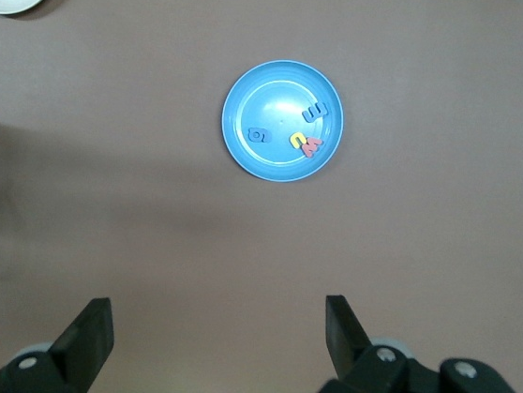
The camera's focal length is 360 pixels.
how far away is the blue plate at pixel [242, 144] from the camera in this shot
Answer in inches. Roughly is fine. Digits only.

24

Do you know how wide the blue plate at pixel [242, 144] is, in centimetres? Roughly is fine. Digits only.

20

